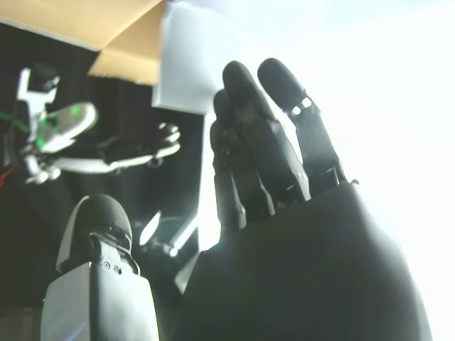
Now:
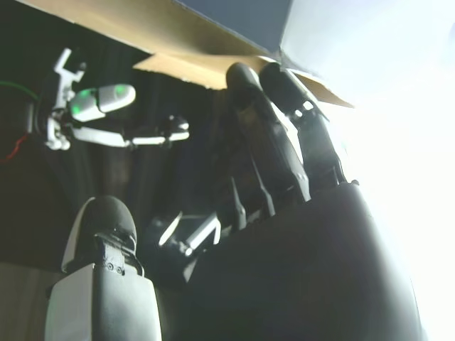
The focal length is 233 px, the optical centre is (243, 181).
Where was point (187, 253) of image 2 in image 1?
[172, 254]
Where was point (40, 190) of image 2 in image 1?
[18, 225]
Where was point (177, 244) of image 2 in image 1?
[160, 245]
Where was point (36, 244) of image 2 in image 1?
[20, 284]
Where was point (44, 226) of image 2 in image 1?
[26, 263]
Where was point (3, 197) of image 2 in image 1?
out of view
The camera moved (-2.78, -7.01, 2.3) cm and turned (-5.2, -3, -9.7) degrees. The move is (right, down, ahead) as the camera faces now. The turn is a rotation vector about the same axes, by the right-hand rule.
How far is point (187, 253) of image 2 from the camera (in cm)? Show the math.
Match in image 1: (172, 254)
Lens distortion: small
With the camera's turn undone = (172, 254) rotated by (5.2, 3, 9.7) degrees = (177, 219)
Disparity in y = 219 - 253 = -34 px
Pixels from centre = 219 - 181 = 38 px
Depth = (focal length * move down - pixels from centre * move ahead) / disparity = (233 * (-7.01) - 38 * 2.3) / (-34) = (-1633.33 - 87.4) / (-34) = -1720.73 / (-34) = 50.6 cm
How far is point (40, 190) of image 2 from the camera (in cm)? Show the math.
Match in image 1: (18, 225)
Lens distortion: small
With the camera's turn undone = (18, 225) rotated by (5.2, 3, 9.7) degrees = (39, 167)
Disparity in y = 167 - 190 = -23 px
Pixels from centre = 167 - 181 = -14 px
Depth = (focal length * move down - pixels from centre * move ahead) / disparity = (233 * (-7.01) - (-14) * 2.3) / (-23) = (-1633.33 - (-32.2)) / (-23) = -1601.13 / (-23) = 69.6 cm
